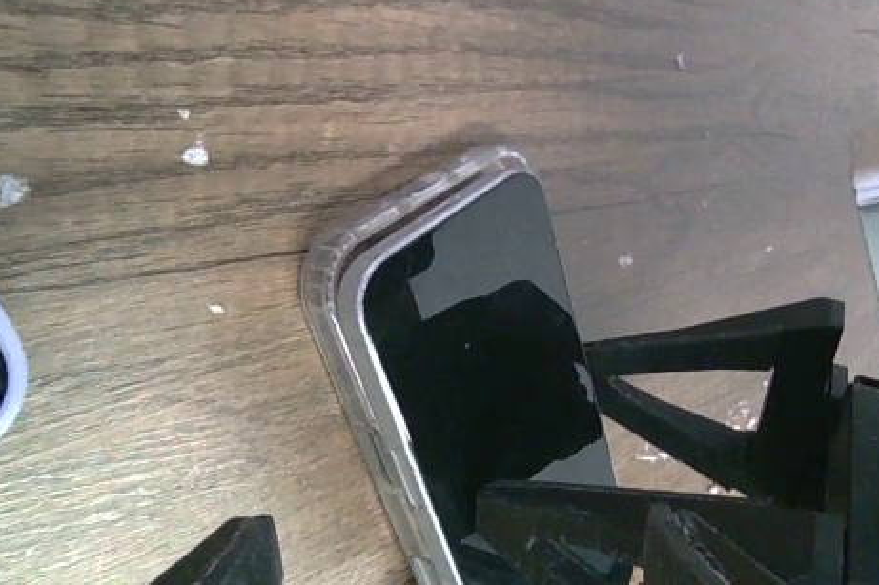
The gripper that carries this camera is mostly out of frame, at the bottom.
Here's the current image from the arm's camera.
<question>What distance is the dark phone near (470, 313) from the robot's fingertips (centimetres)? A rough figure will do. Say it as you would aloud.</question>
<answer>Nine centimetres.</answer>
